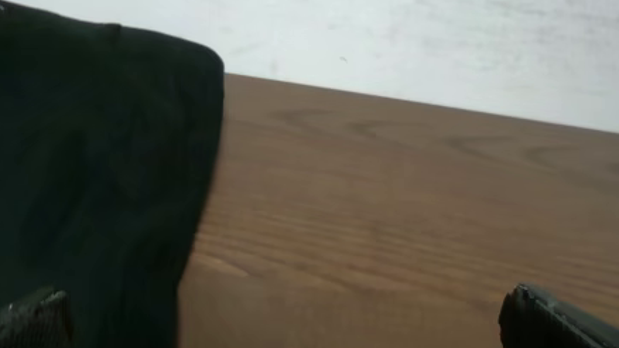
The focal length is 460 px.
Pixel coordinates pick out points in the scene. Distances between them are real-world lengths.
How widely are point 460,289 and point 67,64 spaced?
13.94 inches

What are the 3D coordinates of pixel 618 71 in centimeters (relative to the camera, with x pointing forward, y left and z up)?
(59.3, -39.5, 13.2)

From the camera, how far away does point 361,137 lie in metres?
0.517

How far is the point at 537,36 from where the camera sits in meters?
0.571

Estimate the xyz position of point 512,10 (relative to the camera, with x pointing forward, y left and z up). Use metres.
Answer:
(0.555, -0.245, 0.198)

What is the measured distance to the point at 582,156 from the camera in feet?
1.850

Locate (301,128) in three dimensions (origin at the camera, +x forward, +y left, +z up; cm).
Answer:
(51.5, 0.9, 5.2)

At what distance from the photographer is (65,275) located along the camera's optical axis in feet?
0.737

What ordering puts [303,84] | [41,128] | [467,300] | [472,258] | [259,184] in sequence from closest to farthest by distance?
[41,128]
[467,300]
[472,258]
[259,184]
[303,84]

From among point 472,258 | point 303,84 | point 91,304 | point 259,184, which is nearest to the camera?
point 91,304

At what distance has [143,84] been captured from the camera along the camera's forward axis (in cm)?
37.4

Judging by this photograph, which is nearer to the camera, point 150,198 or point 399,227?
point 150,198

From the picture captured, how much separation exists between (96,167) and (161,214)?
0.051 m

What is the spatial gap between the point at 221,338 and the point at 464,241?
220 millimetres

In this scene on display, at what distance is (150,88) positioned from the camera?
1.236 ft

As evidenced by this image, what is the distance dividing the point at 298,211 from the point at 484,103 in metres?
0.359

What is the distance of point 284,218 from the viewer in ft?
1.253

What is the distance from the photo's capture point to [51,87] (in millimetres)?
336

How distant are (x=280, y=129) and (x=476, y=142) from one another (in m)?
0.236

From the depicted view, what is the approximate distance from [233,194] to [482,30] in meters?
0.383

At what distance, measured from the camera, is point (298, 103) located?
0.567 metres

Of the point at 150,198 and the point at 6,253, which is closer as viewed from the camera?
the point at 6,253
